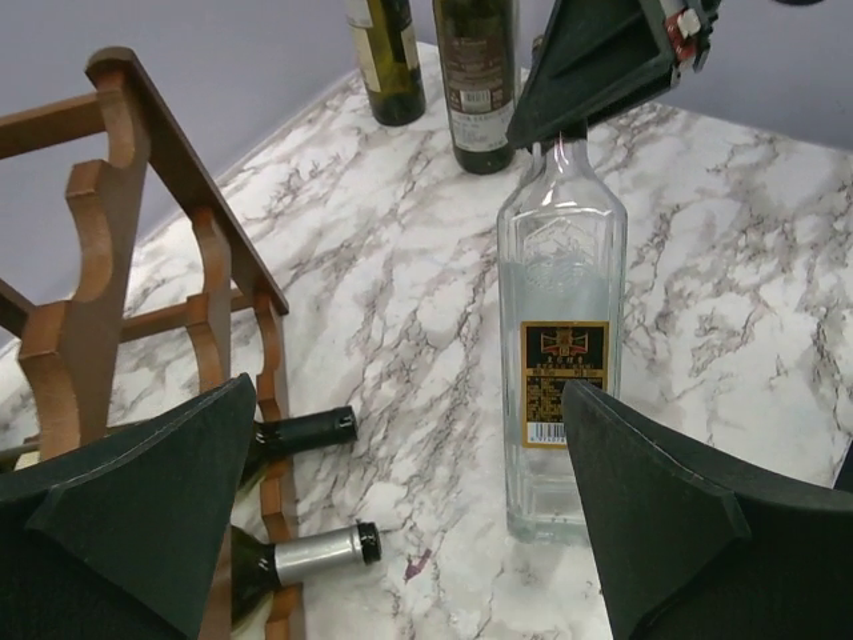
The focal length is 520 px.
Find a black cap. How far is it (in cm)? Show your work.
Location: (368, 534)
Endpoints: (367, 523), (374, 562)
Size in pixels = √((374 - 367)² + (562 - 523)²) = 40 px
Physical size ≈ 2.6 cm
Depth = focal length · physical size / size in pixels = 520 · 2.6 / 40 = 33.8 cm
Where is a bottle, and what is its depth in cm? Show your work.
Location: (380, 23)
Endpoints: (358, 65), (418, 55)
Size in pixels = √((418 - 358)² + (65 - 55)²) = 61 px
Physical size ≈ 7.2 cm
Depth = focal length · physical size / size in pixels = 520 · 7.2 / 61 = 61.4 cm
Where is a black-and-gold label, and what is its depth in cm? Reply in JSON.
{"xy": [561, 352], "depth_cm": 27.1}
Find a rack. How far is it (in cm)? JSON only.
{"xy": [67, 359], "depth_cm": 20.2}
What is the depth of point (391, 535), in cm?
39.3
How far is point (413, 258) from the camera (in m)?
0.55
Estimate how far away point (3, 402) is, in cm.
52.2
